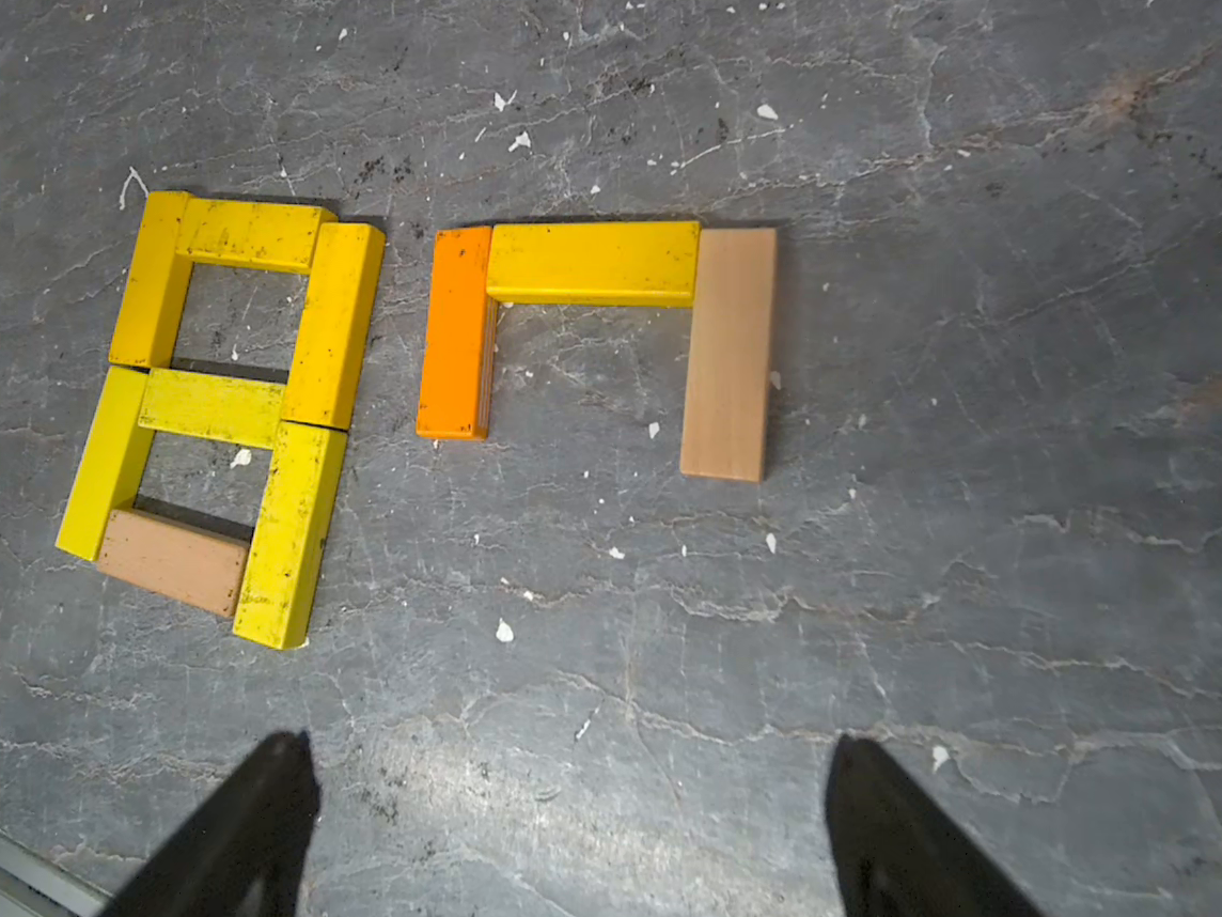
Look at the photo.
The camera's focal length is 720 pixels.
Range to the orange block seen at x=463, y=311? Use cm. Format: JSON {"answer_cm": 31.2}
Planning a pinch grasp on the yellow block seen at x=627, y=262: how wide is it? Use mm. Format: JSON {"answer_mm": 32}
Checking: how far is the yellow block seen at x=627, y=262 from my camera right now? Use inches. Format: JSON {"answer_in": 11.4}
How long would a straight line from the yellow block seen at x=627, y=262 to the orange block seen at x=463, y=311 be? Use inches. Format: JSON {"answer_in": 3.0}
